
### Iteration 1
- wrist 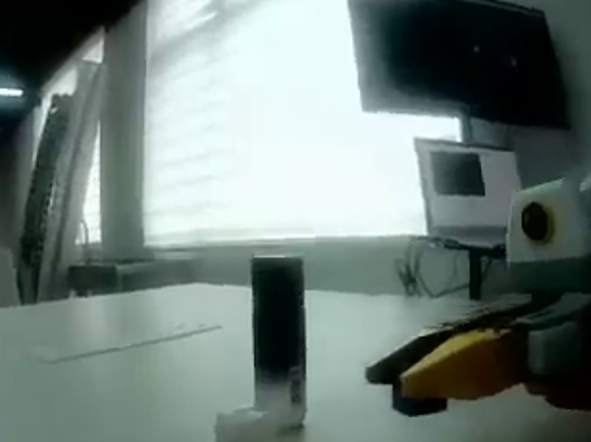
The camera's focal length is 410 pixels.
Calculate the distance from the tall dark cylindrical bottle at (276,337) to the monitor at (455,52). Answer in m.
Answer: 0.94
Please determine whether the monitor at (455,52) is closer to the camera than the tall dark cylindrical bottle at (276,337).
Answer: No.
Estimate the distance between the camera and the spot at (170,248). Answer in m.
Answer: 2.06

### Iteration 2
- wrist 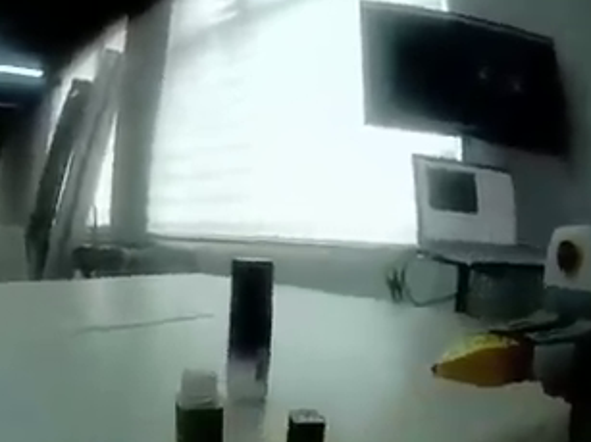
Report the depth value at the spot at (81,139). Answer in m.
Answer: 2.20

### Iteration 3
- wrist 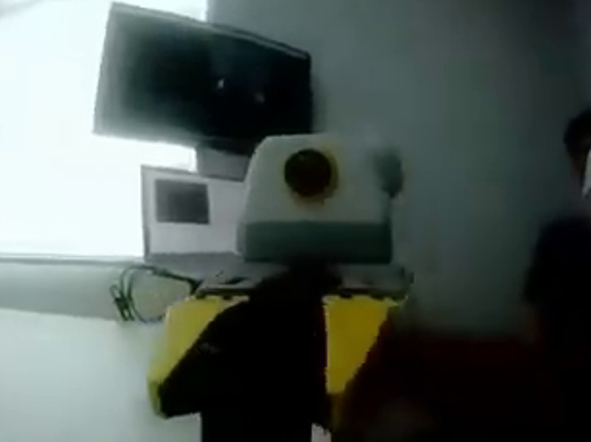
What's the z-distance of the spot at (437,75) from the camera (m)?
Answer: 1.19
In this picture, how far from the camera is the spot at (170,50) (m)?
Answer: 0.93
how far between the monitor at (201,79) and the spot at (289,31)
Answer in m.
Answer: 0.44

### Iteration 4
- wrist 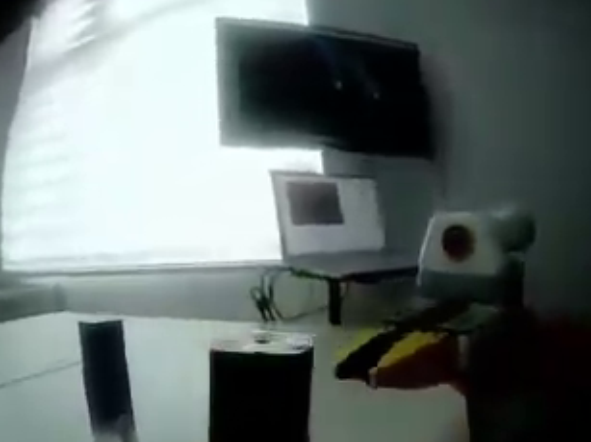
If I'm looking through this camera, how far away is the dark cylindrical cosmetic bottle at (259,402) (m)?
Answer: 0.09

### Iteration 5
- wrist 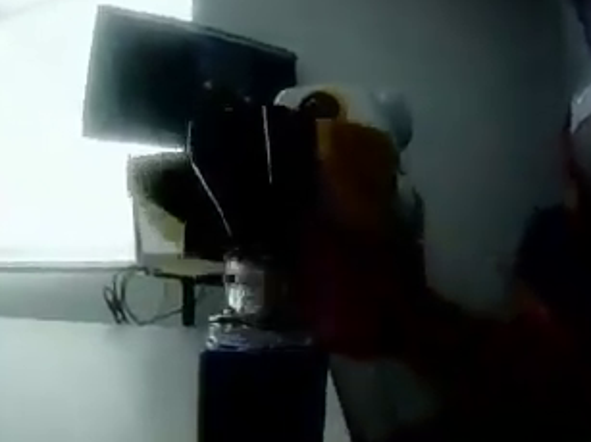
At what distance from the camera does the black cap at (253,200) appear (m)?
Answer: 0.09
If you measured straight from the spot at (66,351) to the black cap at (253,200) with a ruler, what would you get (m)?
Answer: 0.62
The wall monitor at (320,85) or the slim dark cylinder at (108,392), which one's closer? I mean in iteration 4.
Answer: slim dark cylinder
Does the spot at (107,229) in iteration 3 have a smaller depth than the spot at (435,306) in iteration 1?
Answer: No.
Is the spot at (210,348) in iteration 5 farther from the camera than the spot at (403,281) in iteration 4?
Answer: No.
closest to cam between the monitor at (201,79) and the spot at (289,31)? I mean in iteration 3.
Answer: monitor at (201,79)
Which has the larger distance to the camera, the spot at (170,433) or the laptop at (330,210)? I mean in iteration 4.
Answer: laptop at (330,210)
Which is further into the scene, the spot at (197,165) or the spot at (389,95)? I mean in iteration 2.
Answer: spot at (197,165)
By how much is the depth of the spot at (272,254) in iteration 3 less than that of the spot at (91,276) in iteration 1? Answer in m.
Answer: 1.72
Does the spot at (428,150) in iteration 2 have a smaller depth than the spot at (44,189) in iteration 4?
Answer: Yes.
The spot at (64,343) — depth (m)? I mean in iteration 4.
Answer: 0.71
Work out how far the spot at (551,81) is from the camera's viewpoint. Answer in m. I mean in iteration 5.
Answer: 1.27
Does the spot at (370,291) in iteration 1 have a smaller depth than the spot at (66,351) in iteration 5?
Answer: No.
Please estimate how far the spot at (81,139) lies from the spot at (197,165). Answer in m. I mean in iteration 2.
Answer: 0.80
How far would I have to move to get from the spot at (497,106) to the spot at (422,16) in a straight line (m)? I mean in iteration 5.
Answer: 0.41
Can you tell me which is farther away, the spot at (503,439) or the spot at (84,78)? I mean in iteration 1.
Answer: spot at (84,78)
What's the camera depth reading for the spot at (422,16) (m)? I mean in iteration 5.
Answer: 1.30
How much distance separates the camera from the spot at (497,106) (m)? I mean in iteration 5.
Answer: 1.26
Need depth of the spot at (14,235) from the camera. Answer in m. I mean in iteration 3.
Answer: 1.27
